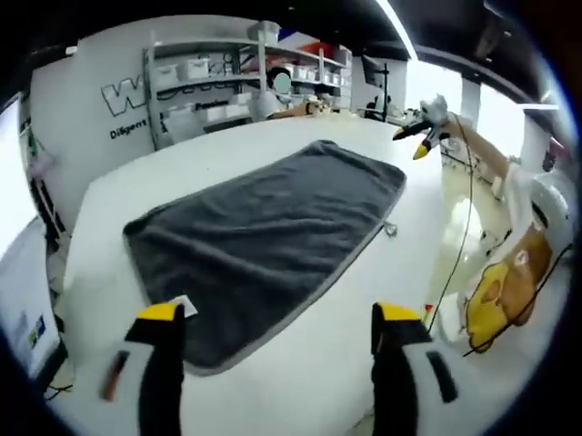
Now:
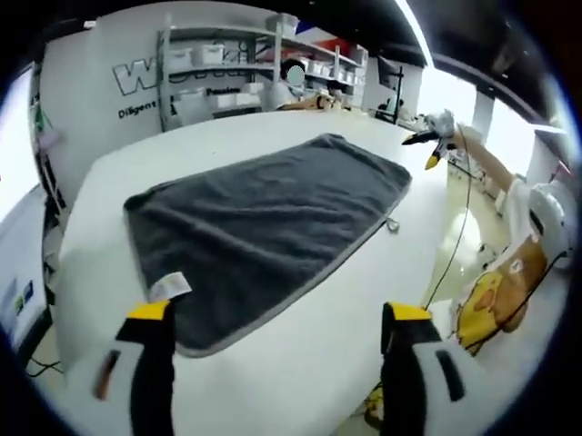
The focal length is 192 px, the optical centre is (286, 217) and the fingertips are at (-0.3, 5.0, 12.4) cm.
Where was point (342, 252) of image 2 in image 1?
[341, 262]
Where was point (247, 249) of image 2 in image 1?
[249, 268]
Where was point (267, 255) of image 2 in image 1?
[269, 273]
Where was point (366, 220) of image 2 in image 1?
[363, 227]
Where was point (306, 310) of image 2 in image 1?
[310, 324]
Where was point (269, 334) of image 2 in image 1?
[275, 349]
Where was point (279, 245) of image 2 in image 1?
[279, 262]
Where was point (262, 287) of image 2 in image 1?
[266, 305]
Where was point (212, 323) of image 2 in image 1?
[219, 342]
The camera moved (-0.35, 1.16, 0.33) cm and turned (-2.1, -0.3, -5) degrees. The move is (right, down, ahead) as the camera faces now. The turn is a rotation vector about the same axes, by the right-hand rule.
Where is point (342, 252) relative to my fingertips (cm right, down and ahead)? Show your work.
In image 1: (341, 262)
Lens distortion: small
Corrected for the turn = (341, 262) rotated by (2.1, 0.3, 5) degrees = (338, 259)
Shift in y = 259 - 252 = 7 px, too small to triangulate
Depth by eye: about 24.0 cm
Right of the camera: about 7.3 cm
Down from the camera: about 4.5 cm
Offset = (right, down, depth) - fingertips = (7.3, 4.5, 24.0) - (-0.3, 5.0, 12.4) = (7.6, -0.5, 11.6) cm
Between the fingers? no
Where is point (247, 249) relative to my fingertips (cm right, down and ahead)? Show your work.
In image 1: (249, 268)
Lens distortion: small
Corrected for the turn = (249, 268) rotated by (2.1, 0.3, 5) degrees = (246, 257)
Shift in y = 257 - 249 = 8 px, too small to triangulate
Depth by eye: about 22.1 cm
Right of the camera = (x - centre x) * depth / focal length = (247 - 286) * 22.1 / 192 = -4.5 cm
Down from the camera = (y - centre y) * depth / focal length = (249 - 217) * 22.1 / 192 = 3.7 cm
Offset = (right, down, depth) - fingertips = (-4.5, 3.7, 22.1) - (-0.3, 5.0, 12.4) = (-4.2, -1.3, 9.7) cm
Between the fingers? no
